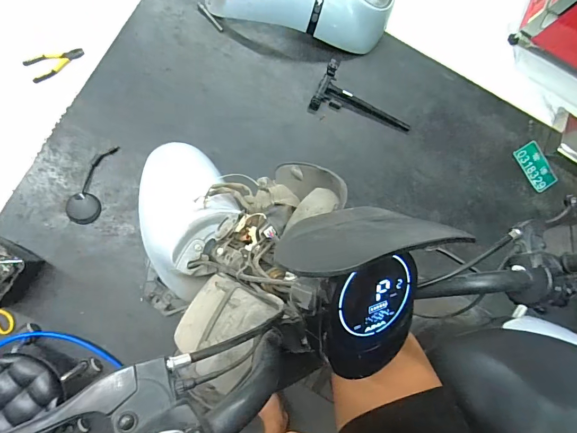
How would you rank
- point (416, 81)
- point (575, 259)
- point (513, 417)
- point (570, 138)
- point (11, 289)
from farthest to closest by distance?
point (570, 138)
point (416, 81)
point (11, 289)
point (513, 417)
point (575, 259)

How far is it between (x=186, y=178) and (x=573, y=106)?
1541mm

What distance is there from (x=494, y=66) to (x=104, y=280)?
1.794 m

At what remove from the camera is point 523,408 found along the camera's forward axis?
1.949 ft

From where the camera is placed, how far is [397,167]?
4.661 feet

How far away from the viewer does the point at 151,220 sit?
0.886 m

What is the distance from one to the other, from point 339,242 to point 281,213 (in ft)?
0.842

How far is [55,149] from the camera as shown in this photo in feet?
4.105

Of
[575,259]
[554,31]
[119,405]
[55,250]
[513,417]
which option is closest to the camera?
[119,405]

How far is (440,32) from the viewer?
1.729m

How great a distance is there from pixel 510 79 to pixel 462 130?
1.385ft

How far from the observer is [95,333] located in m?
1.218

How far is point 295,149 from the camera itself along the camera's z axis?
1.401 meters

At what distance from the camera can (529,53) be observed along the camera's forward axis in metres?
1.473

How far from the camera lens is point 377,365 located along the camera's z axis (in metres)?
0.355

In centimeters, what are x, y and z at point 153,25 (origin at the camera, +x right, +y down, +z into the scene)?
(-49.7, -70.0, 133.8)

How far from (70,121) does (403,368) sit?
51.54 inches

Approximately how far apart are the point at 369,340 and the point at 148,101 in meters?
1.233

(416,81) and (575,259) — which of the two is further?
(416,81)

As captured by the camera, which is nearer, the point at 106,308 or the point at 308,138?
the point at 106,308

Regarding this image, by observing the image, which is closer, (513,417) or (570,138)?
(513,417)

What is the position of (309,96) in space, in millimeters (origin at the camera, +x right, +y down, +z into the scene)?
(79, -453, 1382)

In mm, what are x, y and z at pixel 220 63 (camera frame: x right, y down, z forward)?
(-254, -570, 1359)
